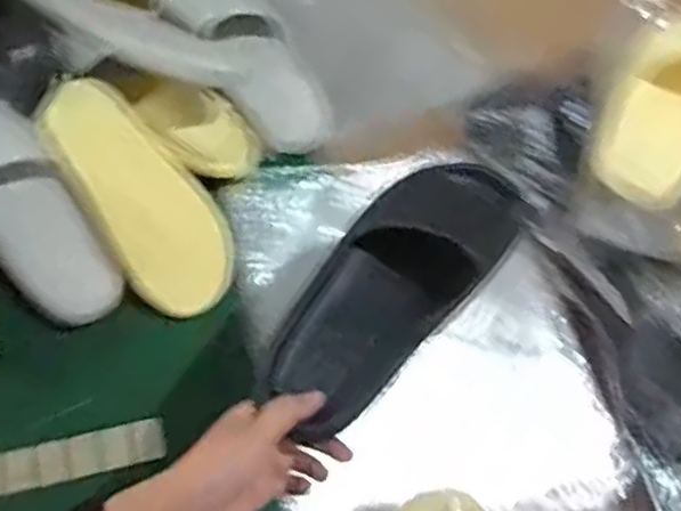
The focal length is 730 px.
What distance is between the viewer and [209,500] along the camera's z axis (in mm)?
458

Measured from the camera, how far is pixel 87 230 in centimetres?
69.4

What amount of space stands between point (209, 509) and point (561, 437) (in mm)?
392

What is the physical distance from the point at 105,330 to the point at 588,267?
1.521ft

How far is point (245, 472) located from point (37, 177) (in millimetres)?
369

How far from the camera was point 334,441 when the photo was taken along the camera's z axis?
20.35 inches

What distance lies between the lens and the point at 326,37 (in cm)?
105.7

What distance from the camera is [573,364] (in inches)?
28.78

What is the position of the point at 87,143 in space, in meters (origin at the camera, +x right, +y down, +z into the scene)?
(-0.233, -0.104, 0.660)

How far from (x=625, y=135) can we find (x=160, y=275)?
455mm

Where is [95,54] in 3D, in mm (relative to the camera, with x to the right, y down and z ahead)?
(-238, -196, 697)

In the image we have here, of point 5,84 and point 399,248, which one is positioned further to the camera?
point 5,84

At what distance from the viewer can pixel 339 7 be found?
1049 millimetres

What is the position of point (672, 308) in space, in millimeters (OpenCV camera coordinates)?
(310, 50, 701)

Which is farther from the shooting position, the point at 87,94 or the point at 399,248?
the point at 87,94

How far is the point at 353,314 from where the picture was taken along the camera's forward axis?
0.537 meters

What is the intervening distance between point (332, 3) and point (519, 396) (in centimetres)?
61.8

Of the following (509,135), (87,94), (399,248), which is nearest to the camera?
(399,248)

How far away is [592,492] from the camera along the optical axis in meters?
0.687

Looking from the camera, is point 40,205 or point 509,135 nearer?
point 40,205

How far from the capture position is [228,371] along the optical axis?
0.707 metres

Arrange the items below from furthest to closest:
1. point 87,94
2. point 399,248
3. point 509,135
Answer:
point 509,135, point 87,94, point 399,248

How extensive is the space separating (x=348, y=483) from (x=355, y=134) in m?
0.390
